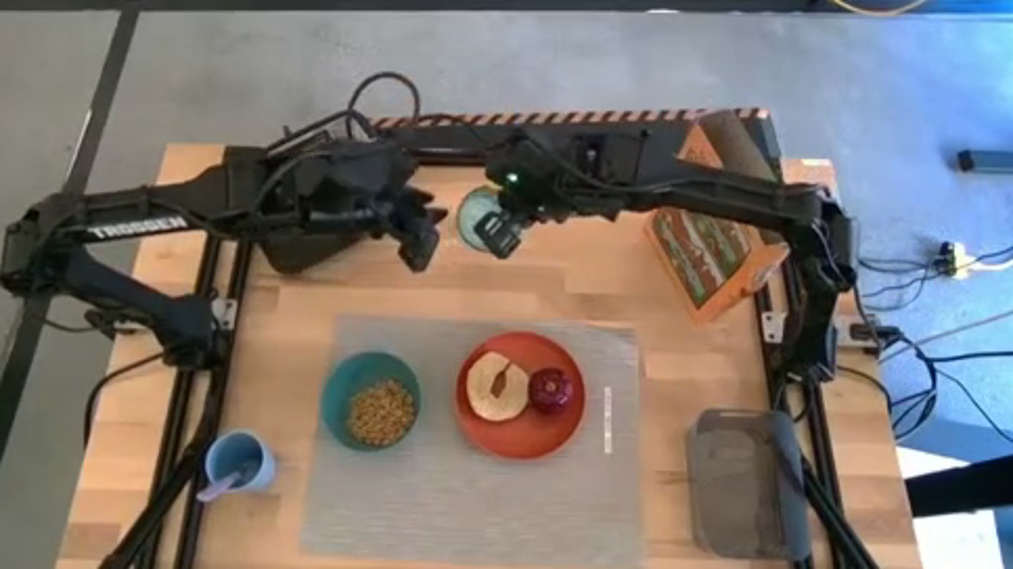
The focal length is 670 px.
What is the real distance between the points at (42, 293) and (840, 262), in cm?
84.0
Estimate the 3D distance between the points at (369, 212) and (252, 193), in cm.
13.3
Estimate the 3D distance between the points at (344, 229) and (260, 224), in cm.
9.8
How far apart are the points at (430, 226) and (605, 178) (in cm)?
20.0
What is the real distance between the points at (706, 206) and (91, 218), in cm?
60.9
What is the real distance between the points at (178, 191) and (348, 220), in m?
0.17
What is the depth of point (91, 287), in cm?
75.9
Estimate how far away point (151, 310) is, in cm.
85.1
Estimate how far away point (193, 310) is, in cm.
90.9
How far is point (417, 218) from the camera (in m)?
0.74
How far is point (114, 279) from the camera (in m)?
0.80
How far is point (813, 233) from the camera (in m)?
0.66
